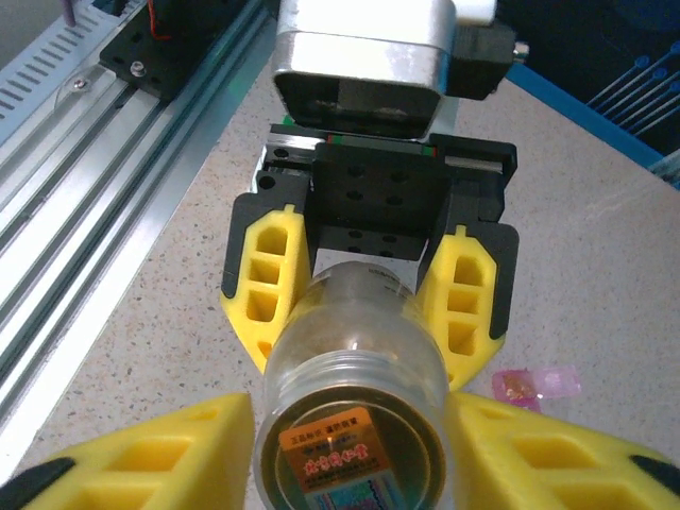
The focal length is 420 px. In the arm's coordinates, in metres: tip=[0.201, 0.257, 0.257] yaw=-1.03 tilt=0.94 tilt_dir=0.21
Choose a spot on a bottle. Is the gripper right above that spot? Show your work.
Bottle: at (353, 438)
Where the gripper would land: (347, 413)
Gap right in the image ≈ -0.003 m
Gap up in the image ≈ -0.005 m
Image right, in the arm's axes = (cos(yaw), sin(yaw)) = (cos(-1.03), sin(-1.03)) = (0.515, -0.857)
Image up, in the arm's axes = (-sin(yaw), cos(yaw)) = (0.857, 0.515)
Move = gap right × image right + gap up × image up = -0.003 × (0.515, -0.857) + (-0.005) × (0.857, 0.515) = (-0.006, 0.000) m
Goal = tip + move = (0.201, 0.257) + (-0.006, 0.000) = (0.195, 0.257) m
Distance to move = √((-0.006)² + 0.000²) = 0.006 m
Lined up (within 0.02 m)? 0.006 < 0.02, so yes
